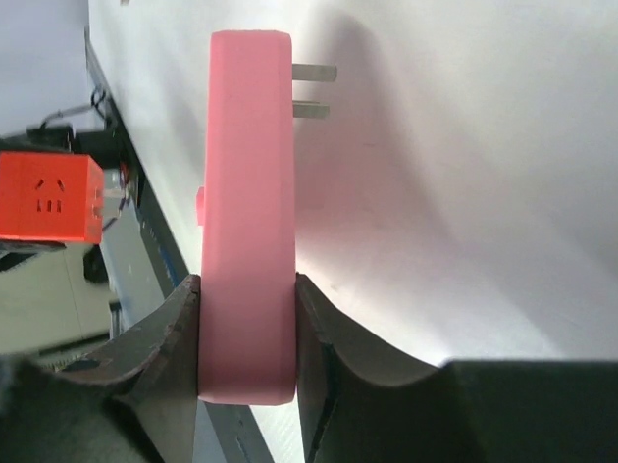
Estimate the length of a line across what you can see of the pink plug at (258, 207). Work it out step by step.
Real size ≈ 11.8 cm
Edge pixels: (241, 403), (275, 32)
Size in the image = √((275 − 241)² + (403 − 32)²) = 373 px
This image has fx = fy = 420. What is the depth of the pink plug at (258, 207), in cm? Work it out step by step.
Distance = focal length × real size ÷ size in the image = 420 × 11.8 ÷ 373 = 13.3 cm
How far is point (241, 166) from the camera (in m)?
0.13
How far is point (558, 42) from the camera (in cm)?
11.2
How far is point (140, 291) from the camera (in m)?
0.71
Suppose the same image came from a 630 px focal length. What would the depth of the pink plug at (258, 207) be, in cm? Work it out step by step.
Distance = focal length × real size ÷ size in the image = 630 × 11.8 ÷ 373 = 19.9 cm
